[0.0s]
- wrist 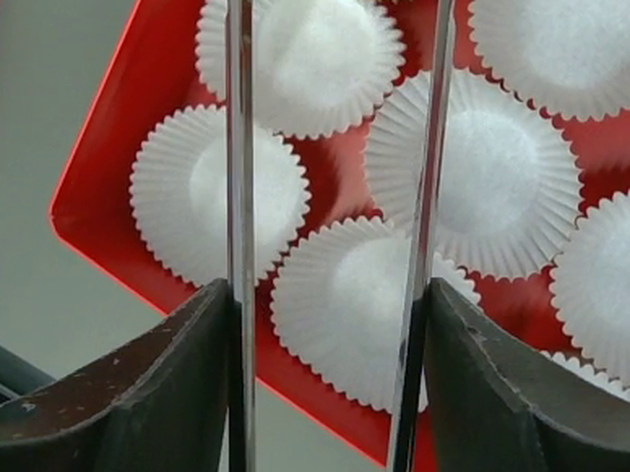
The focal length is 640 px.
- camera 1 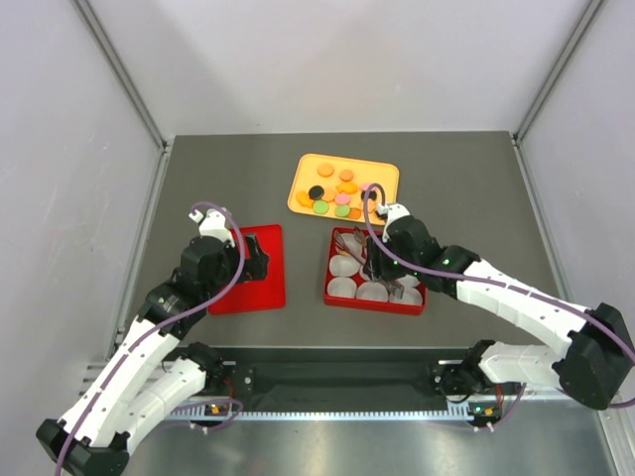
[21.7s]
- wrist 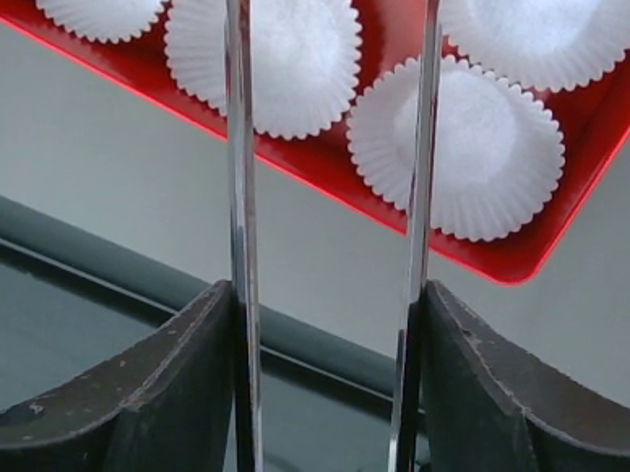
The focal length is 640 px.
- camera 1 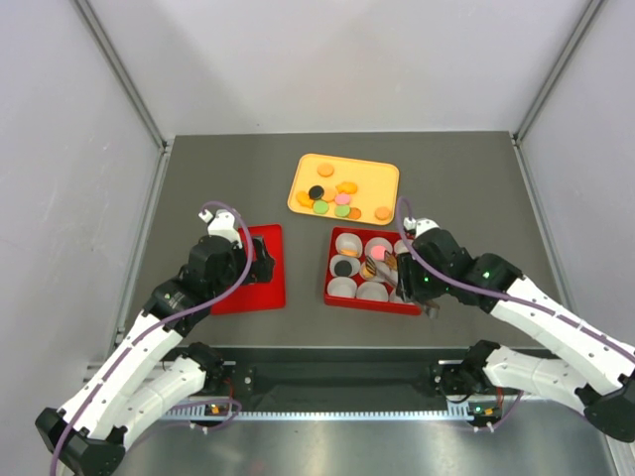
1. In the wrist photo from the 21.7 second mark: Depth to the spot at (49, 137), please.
31.3 cm
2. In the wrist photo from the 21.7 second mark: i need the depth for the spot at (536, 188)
23.9 cm
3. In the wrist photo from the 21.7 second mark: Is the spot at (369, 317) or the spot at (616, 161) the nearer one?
the spot at (616, 161)
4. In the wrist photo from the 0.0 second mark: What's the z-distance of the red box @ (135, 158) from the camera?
26.0 cm
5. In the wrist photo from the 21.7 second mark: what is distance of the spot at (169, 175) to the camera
30.4 cm
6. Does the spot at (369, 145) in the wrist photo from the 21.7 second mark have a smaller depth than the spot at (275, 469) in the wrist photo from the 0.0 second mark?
yes
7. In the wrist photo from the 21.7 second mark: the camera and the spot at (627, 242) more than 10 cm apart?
yes
